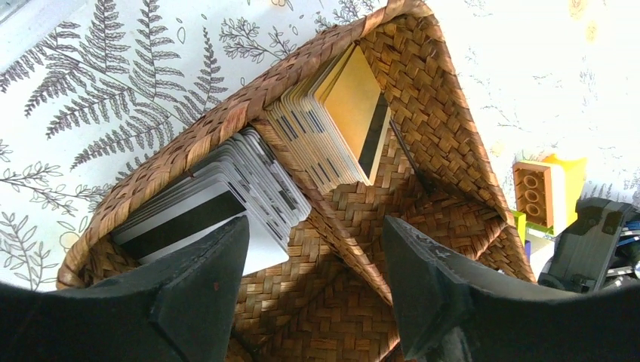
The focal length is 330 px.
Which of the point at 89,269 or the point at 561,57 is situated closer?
the point at 89,269

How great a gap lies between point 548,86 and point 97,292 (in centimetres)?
39.2

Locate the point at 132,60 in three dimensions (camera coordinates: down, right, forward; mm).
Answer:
(-65, -100, 169)

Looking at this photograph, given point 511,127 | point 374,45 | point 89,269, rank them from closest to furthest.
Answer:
1. point 89,269
2. point 374,45
3. point 511,127

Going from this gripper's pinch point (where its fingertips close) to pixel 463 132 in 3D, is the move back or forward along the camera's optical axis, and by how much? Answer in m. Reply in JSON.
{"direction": "forward", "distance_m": 0.036}

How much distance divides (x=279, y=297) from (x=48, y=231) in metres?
0.144

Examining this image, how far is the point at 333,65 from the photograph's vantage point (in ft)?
0.598

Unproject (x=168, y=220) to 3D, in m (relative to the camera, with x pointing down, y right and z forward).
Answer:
(0.017, -0.073, 0.155)

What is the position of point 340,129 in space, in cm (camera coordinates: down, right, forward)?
(-2.7, 0.9, 16.1)

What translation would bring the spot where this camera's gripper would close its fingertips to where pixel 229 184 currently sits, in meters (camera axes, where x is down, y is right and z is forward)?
(-0.019, -0.039, -0.005)

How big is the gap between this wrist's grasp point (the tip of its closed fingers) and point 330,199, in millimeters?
90

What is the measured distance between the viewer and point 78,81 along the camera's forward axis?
6.35 inches

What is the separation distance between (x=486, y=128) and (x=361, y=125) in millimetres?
169

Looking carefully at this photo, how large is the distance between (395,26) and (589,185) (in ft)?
1.228

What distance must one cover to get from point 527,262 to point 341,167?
0.168 meters

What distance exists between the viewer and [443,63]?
164 millimetres

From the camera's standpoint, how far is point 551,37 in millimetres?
308

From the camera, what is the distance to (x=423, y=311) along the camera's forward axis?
0.313ft

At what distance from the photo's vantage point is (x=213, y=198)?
0.147m

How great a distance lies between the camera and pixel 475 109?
0.285 metres

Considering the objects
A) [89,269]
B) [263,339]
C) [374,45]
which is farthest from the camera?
[263,339]

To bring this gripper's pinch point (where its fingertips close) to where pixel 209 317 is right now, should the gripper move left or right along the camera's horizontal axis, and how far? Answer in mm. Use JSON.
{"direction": "left", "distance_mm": 32}

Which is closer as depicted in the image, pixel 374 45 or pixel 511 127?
pixel 374 45

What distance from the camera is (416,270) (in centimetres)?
10.3

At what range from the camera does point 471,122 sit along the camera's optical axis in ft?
0.581

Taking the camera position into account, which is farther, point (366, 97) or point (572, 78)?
point (572, 78)

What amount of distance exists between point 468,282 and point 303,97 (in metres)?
0.109
